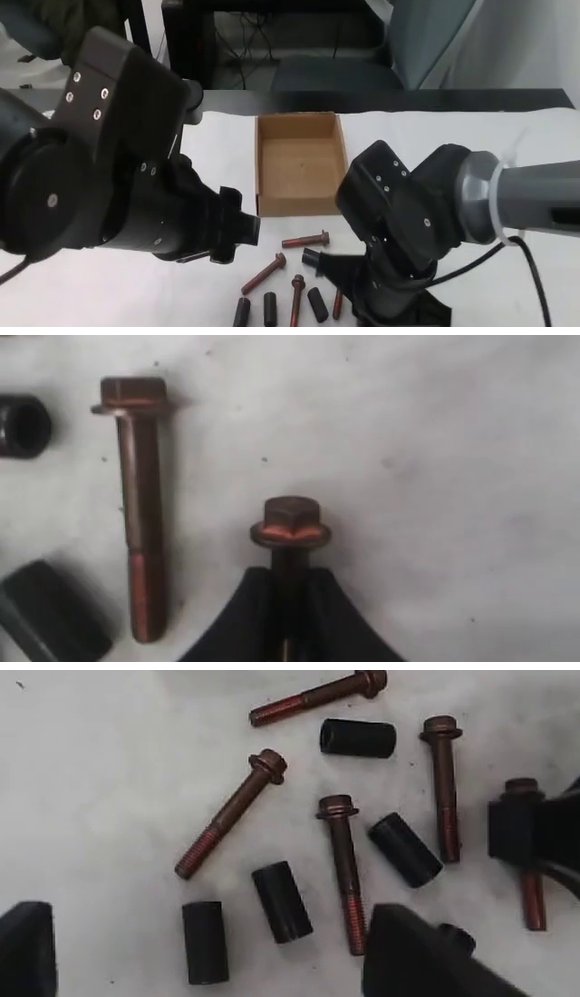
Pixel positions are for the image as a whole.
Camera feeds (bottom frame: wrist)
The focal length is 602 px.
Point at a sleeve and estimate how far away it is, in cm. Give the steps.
Pixel: (206, 942)
Edge pixels: (202, 901), (209, 984)
Size in pixels = √((209 − 202)² + (984 − 901)²) = 83 px
True size ≈ 3.4 cm
Depth = focal length × true size / size in pixels = 602 × 3.4 / 83 = 24.7 cm
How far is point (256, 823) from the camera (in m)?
0.289
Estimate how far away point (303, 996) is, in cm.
27.0
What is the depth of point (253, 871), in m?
0.283
